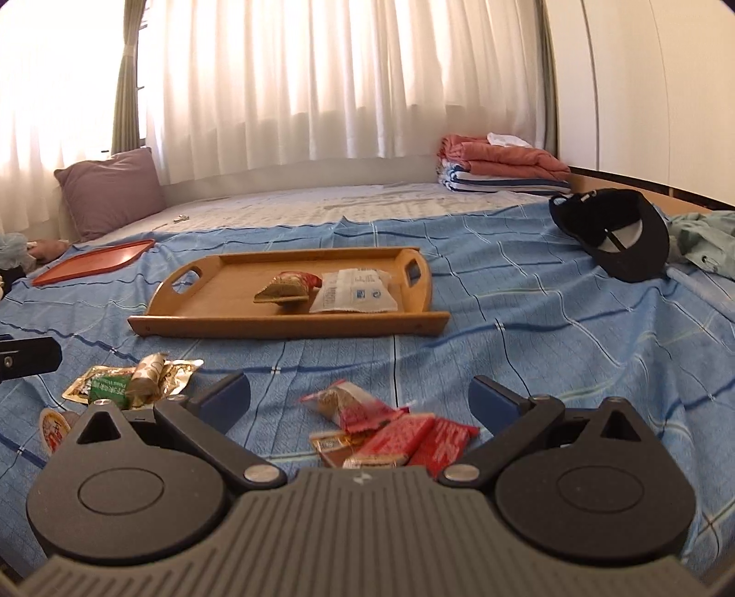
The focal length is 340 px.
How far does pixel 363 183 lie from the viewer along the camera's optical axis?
5.607ft

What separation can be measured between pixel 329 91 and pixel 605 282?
5.106 ft

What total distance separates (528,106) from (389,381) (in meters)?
1.853

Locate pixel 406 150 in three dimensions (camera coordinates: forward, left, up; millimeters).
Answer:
(1602, -211, 711)

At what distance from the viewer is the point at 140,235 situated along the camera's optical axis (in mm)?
878

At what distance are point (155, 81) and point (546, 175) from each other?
6.908ft

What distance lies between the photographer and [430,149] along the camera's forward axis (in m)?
1.638

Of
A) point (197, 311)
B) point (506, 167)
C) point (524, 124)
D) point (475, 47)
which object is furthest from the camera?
point (524, 124)

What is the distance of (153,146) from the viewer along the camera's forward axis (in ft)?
5.195

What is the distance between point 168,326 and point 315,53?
64.09 inches

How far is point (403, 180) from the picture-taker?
67.09 inches

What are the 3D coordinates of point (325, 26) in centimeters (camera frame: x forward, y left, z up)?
(133.6, 19.8, 134.3)

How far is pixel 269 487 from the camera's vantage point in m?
0.054

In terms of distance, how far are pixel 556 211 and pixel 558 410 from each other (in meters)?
0.673

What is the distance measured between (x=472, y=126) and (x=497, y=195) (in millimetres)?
634

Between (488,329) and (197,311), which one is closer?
(488,329)

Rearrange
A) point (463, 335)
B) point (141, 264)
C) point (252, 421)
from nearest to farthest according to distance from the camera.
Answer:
1. point (252, 421)
2. point (463, 335)
3. point (141, 264)

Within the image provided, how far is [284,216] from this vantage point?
1.041 meters

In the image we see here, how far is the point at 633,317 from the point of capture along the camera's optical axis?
0.325m

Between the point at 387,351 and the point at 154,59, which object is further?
the point at 154,59

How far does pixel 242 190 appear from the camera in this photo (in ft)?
5.636

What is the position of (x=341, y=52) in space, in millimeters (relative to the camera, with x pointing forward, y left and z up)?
(1401, 114, 1203)

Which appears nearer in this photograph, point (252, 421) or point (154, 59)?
point (252, 421)
